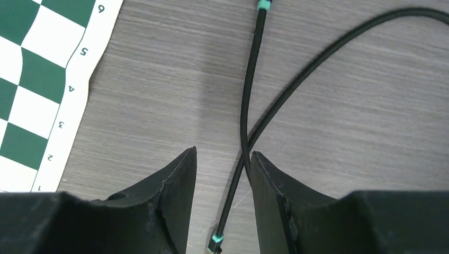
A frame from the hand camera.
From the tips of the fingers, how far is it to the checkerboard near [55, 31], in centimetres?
17.0 centimetres
